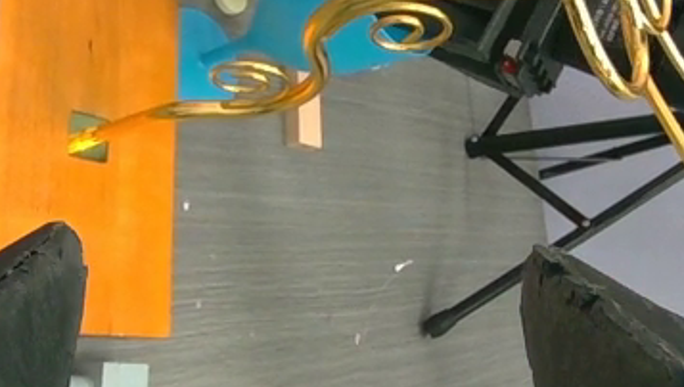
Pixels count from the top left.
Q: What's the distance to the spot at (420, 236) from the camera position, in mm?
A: Close to 727 millimeters.
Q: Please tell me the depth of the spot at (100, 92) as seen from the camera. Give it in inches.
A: I'd estimate 18.1 inches.
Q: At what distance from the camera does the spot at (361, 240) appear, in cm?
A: Its depth is about 65.8 centimeters.
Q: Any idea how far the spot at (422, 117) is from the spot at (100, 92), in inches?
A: About 14.3 inches apart.
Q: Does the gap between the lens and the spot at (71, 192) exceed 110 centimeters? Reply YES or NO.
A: NO
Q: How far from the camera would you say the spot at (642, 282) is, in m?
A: 0.905 meters or so.
